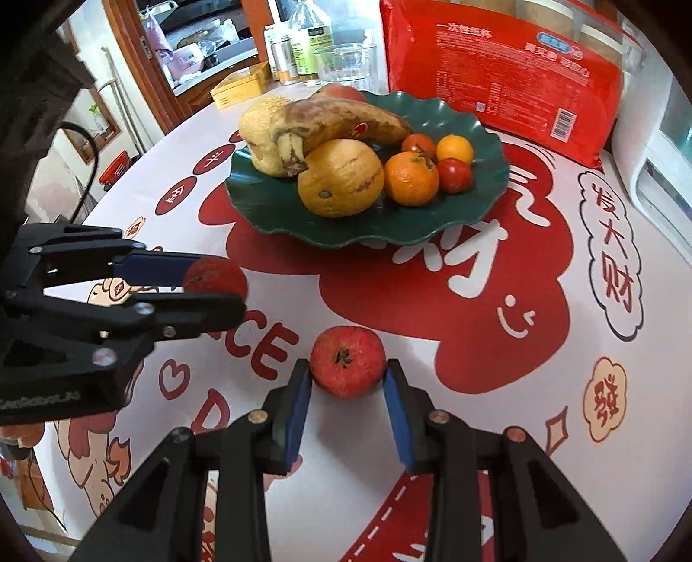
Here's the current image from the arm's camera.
**Report the depth value at the spot at (559, 288).**
That's 13.5 centimeters.

**Report the depth value at the spot at (501, 282).**
That's 14.4 centimeters.

**Report the depth value at the spot at (478, 93).**
That's 19.2 centimeters.

**Report the depth value at the spot at (402, 521).**
That's 9.3 centimeters.

**Report the depth value at the spot at (402, 140).**
That's 19.0 centimeters.

**Report the depth value at the spot at (257, 171).**
That's 20.1 centimeters.

